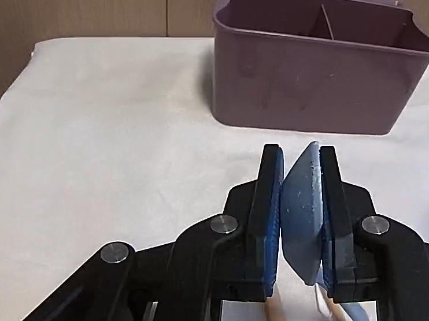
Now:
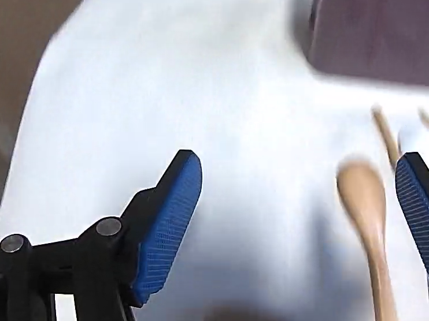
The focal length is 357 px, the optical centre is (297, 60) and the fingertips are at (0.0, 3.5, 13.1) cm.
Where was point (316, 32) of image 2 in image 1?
[214, 88]
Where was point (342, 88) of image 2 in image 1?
[242, 136]
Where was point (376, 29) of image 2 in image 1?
[267, 82]
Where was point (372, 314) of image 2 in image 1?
out of view
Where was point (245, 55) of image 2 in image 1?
[159, 109]
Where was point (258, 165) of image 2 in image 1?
[169, 204]
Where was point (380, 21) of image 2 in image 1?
[270, 75]
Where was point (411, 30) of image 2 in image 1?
[301, 81]
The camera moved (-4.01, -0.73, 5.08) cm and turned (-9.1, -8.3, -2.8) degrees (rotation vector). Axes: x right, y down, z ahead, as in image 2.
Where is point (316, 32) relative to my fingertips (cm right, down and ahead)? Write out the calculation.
Same point in image 1: (214, 88)
Lens distortion: small
With the camera's turn undone = (214, 88) rotated by (9.1, 8.3, 2.8) degrees = (267, 28)
Disparity in x = 267 - 316 = -49 px
Pixels from centre = 267 - 297 = -30 px
Depth = (focal length * move right - pixels from centre * move ahead) / disparity = (357 * (-4.01) - (-30) * 5.08) / (-49) = (-1431.57 - (-152.4)) / (-49) = -1279.17 / (-49) = 26.1 cm
Right of the camera = (x - centre x) * depth / focal length = (316 - 297) * 26.1 / 357 = 1.4 cm
Down from the camera = (y - centre y) * depth / focal length = (32 - 60) * 26.1 / 357 = -2.0 cm
Offset = (right, down, depth) - fingertips = (1.4, -2.0, 26.1) - (0.0, 3.5, 13.1) = (1.4, -5.5, 13.0) cm
Between the fingers? no
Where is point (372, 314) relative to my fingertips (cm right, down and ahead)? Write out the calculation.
Same point in image 1: out of view, so can't triangulate
Depth: about 15.4 cm
Right of the camera: about 4.1 cm
Down from the camera: about 13.8 cm
Offset = (right, down, depth) - fingertips = (4.1, 13.8, 15.4) - (0.0, 3.5, 13.1) = (4.1, 10.3, 2.3) cm
Between the fingers? no
